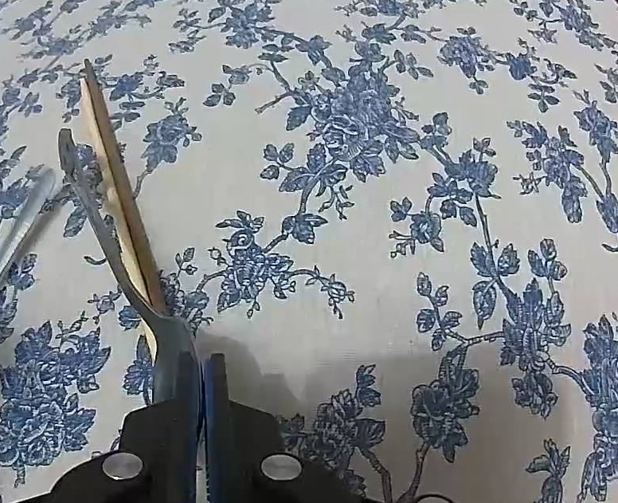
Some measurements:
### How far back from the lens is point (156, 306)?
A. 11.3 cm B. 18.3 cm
B

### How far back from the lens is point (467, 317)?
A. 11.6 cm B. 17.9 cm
B

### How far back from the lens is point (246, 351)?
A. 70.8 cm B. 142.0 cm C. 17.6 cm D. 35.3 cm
C

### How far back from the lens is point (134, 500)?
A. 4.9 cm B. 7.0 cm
B

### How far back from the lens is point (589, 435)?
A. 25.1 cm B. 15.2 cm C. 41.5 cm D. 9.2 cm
B

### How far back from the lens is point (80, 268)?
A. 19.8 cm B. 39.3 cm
A

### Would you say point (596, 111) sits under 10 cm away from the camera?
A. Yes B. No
B

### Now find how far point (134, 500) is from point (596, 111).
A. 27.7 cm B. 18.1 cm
A

